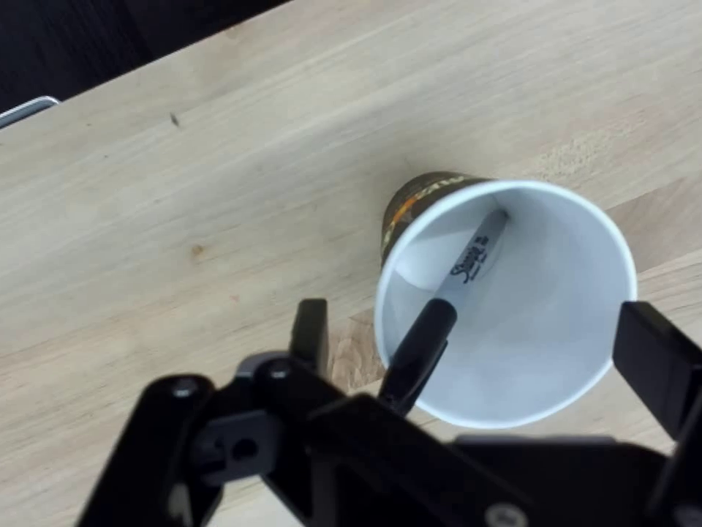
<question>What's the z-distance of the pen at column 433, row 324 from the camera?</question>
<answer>roughly 7.2 in</answer>
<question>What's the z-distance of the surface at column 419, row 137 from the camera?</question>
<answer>roughly 10.3 in</answer>
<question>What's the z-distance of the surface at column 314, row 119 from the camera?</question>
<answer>roughly 10.1 in</answer>
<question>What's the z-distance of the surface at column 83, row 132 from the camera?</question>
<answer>roughly 10.0 in</answer>
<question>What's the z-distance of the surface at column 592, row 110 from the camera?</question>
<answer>roughly 10.3 in</answer>
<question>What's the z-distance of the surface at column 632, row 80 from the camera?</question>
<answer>roughly 10.1 in</answer>
